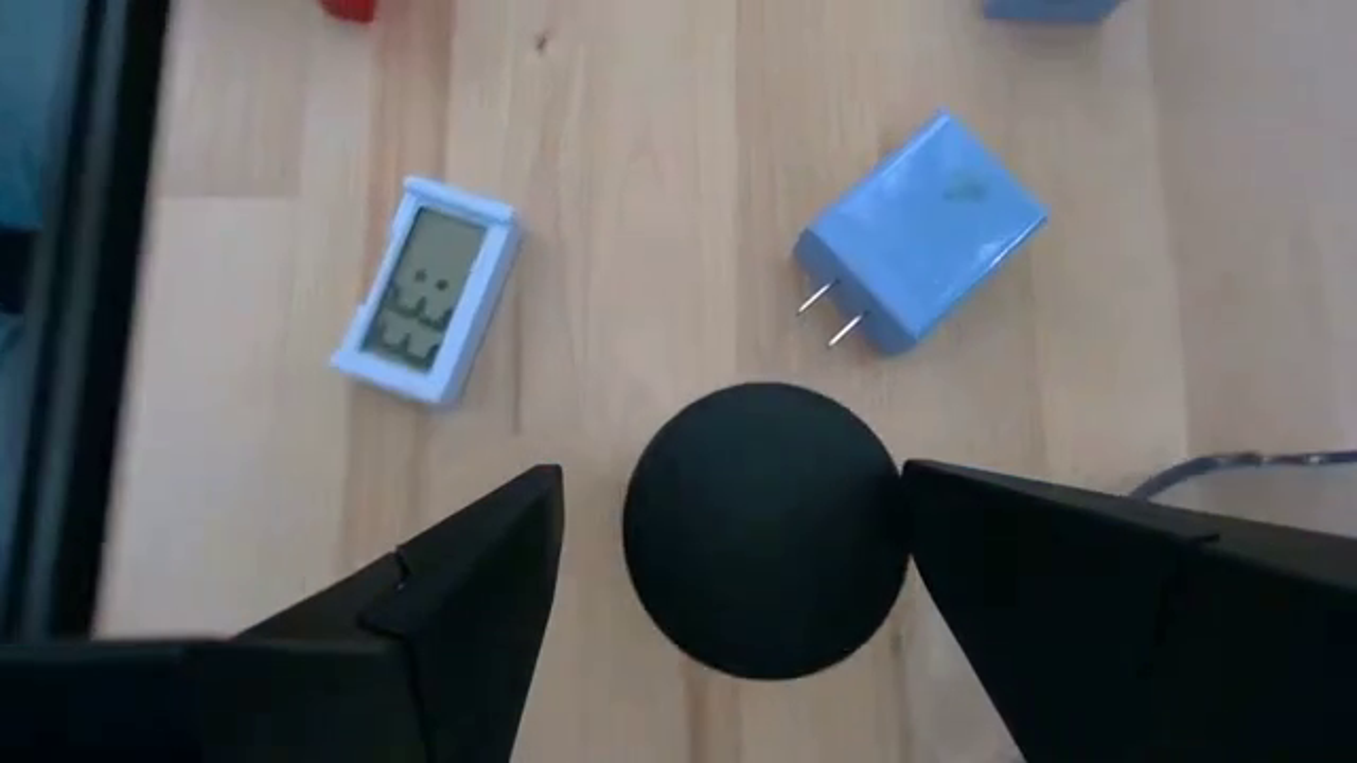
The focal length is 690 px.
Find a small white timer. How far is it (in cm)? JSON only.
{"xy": [416, 329], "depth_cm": 19.9}
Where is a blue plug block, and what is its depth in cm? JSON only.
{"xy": [921, 232], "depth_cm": 18.9}
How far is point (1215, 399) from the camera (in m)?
0.213
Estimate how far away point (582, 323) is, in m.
0.212
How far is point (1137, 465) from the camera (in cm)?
21.0
